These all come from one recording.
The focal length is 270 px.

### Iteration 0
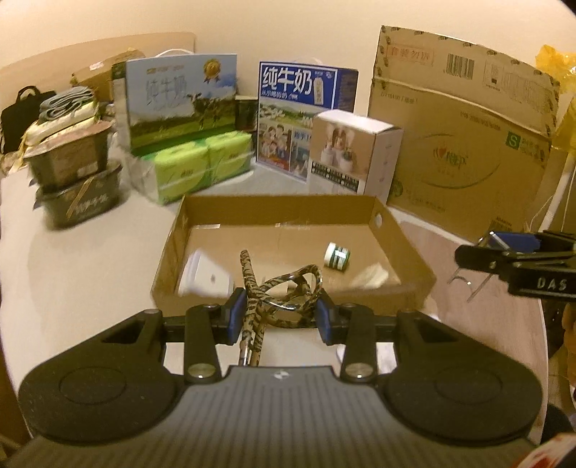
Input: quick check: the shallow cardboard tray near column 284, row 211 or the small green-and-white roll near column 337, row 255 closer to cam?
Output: The small green-and-white roll

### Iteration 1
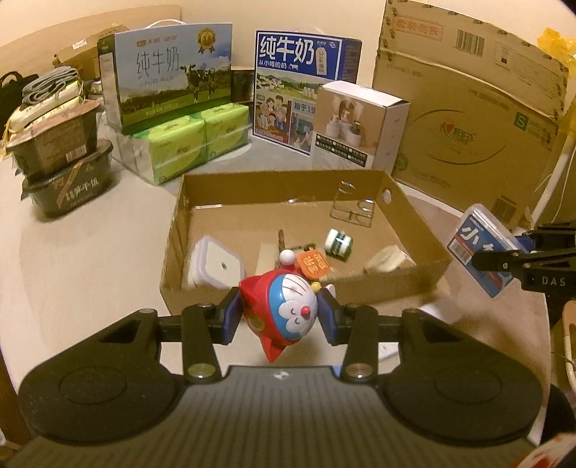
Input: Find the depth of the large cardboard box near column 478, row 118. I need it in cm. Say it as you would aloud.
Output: Thirty-seven centimetres
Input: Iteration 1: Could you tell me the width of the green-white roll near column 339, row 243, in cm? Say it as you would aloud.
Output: Four centimetres
